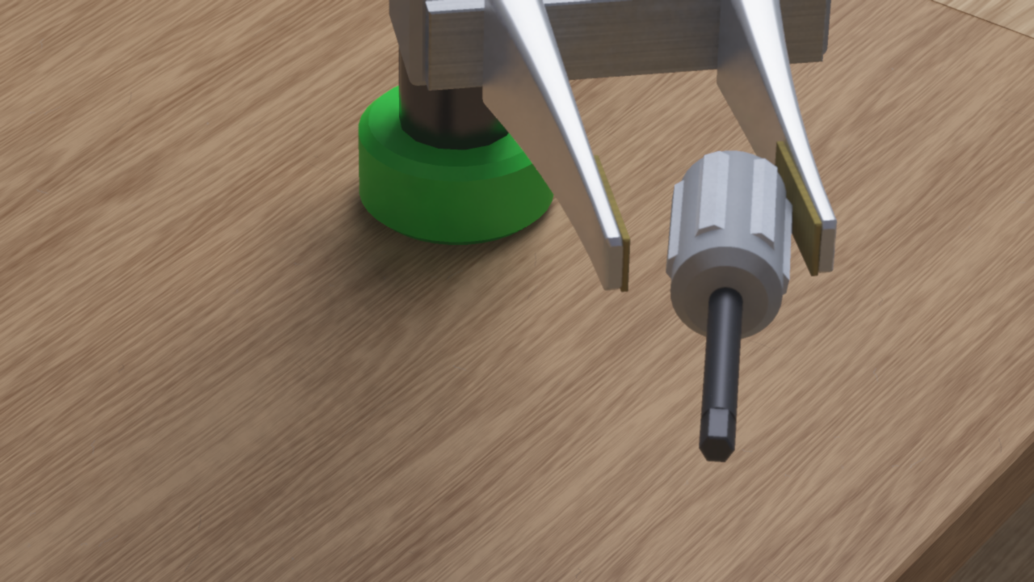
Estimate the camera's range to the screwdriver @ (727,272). 0.77 m.
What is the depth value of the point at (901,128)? 1.44 m.
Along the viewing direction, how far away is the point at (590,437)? 1.26 m.
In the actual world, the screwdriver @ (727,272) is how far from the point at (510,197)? 0.59 m.
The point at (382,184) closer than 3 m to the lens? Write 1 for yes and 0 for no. 1
